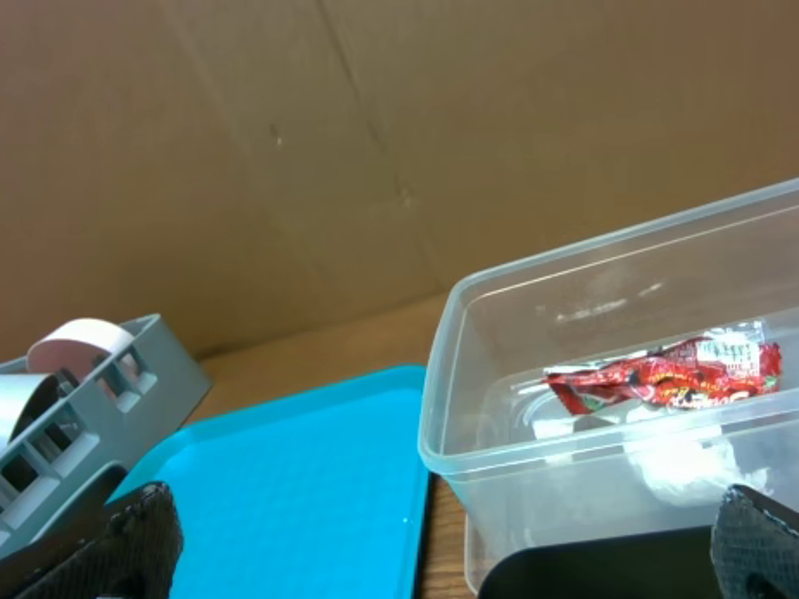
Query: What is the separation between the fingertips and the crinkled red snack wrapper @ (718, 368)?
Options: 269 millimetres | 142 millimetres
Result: 269 millimetres
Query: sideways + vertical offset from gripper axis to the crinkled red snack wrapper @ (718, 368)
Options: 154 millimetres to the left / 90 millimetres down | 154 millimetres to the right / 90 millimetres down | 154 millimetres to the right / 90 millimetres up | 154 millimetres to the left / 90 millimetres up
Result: 154 millimetres to the right / 90 millimetres down
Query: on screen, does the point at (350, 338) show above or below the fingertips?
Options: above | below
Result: above
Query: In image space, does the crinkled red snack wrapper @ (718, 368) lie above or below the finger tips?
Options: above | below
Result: above
